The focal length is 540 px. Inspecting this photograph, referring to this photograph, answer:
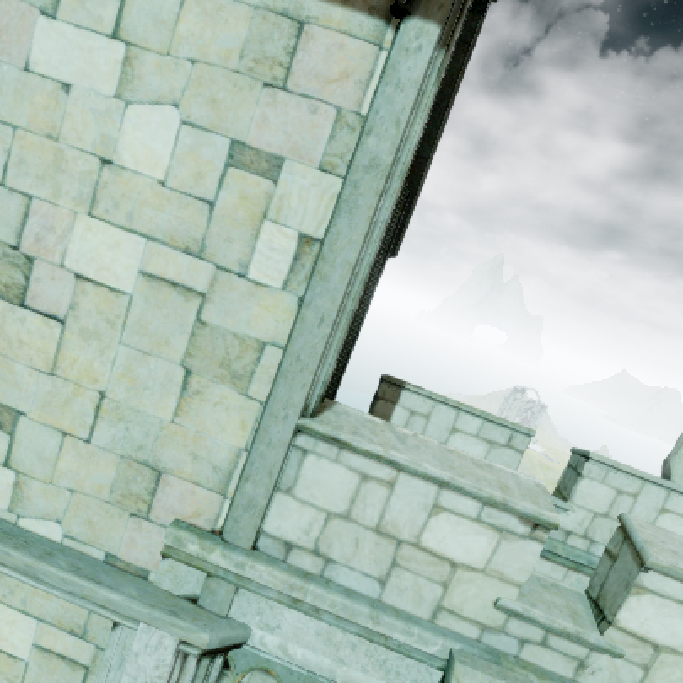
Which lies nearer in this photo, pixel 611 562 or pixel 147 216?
pixel 147 216

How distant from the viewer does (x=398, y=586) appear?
438 cm

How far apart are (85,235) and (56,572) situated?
2.81 m

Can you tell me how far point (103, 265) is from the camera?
4.36 meters

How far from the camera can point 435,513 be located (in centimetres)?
429

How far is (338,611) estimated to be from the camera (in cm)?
425

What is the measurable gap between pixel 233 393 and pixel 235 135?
1.99m

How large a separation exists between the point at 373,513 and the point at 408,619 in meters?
0.92

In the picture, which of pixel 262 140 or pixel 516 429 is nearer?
pixel 262 140

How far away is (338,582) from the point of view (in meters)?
4.42

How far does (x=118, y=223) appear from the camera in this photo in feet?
14.2

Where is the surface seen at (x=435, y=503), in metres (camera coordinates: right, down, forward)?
(0.75, 1.31, 4.28)

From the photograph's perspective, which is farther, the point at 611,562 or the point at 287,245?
the point at 611,562

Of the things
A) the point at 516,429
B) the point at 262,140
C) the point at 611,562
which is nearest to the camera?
the point at 262,140

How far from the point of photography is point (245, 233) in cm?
425

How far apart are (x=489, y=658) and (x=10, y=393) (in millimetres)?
4583

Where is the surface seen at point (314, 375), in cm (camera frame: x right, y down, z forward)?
(-22, 28, 423)

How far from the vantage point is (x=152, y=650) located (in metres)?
4.26

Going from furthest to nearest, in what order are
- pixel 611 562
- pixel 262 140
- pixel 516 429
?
pixel 516 429
pixel 611 562
pixel 262 140

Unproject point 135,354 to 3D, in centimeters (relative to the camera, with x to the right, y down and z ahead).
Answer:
(-172, 12, 440)

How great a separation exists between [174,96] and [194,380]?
218cm

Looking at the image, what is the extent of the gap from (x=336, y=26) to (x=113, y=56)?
171 centimetres

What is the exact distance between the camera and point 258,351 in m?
4.31
